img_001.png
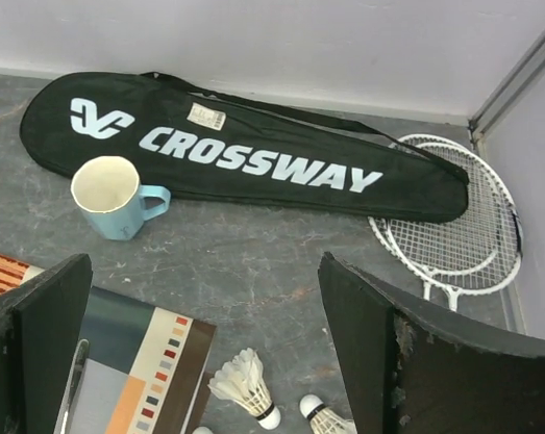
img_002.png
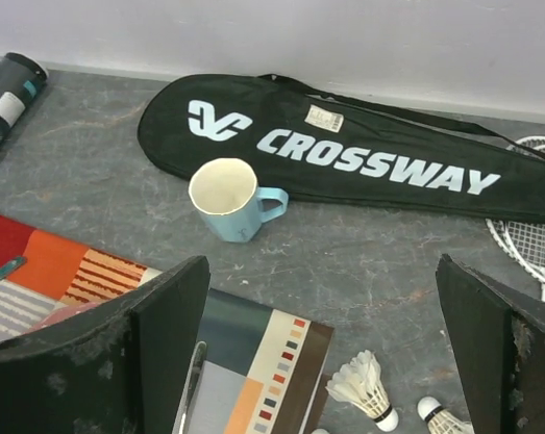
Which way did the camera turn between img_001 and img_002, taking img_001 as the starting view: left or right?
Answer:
Left
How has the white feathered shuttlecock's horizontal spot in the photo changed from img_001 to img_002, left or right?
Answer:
Right
